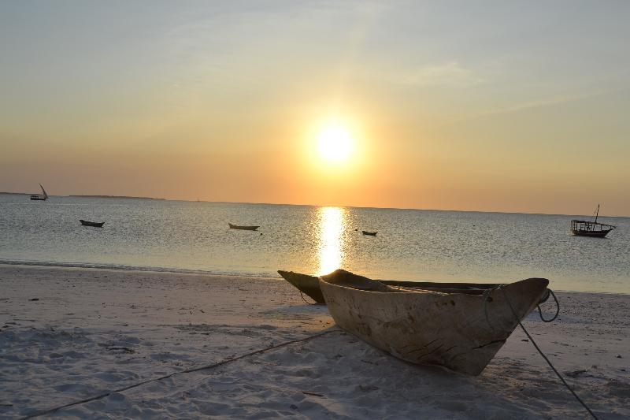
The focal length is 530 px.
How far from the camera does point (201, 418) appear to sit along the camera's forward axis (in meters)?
5.06

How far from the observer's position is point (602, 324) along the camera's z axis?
12.0 m

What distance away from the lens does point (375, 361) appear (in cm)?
688

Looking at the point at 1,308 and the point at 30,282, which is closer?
the point at 1,308

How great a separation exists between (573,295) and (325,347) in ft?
44.1

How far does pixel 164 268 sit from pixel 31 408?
18.1m

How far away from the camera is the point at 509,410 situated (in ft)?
18.0

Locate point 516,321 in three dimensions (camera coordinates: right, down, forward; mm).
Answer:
(2136, 1174, 5562)

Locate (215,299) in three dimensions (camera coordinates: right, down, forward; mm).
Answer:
(-2526, 2257, 13336)

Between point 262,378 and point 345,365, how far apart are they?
45.8 inches

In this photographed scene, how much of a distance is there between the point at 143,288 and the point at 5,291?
3.43 m

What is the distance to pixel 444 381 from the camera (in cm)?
621

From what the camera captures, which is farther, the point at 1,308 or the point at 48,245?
the point at 48,245

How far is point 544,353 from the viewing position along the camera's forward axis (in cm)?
841

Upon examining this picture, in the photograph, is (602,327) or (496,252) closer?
(602,327)

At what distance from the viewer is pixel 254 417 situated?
512cm

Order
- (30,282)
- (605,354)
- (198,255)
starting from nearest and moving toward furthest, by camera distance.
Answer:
(605,354), (30,282), (198,255)

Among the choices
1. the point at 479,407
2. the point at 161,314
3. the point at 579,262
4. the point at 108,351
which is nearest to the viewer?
the point at 479,407

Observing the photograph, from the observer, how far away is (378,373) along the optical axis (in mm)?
6512

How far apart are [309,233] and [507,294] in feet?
199

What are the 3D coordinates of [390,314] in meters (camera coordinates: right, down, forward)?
(0.98, 1.34, 6.77)

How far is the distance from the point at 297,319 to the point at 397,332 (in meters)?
4.17

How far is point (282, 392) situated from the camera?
231 inches
